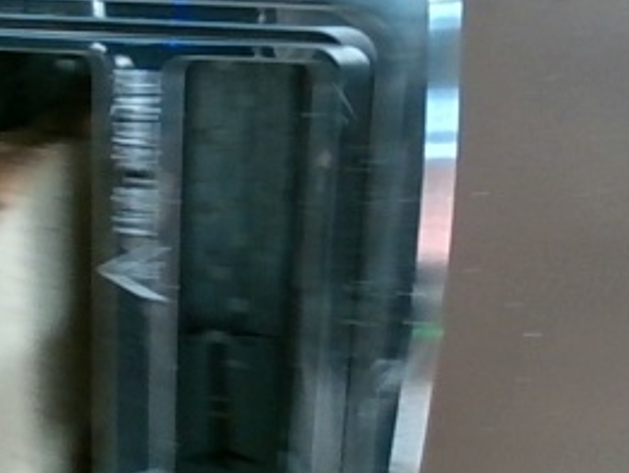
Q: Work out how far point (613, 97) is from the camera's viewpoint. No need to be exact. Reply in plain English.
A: Point (613, 97) is at a depth of 42 centimeters.
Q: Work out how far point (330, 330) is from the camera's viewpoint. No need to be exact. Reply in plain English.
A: Point (330, 330) is at a depth of 24 centimeters.
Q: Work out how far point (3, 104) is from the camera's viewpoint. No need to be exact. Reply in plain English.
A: Point (3, 104) is at a depth of 23 centimeters.
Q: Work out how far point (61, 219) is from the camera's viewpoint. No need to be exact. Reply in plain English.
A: Point (61, 219) is at a depth of 23 centimeters.
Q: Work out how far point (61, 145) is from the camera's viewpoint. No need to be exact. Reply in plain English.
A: Point (61, 145) is at a depth of 23 centimeters.
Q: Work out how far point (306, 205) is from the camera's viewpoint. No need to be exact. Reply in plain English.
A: Point (306, 205) is at a depth of 23 centimeters.
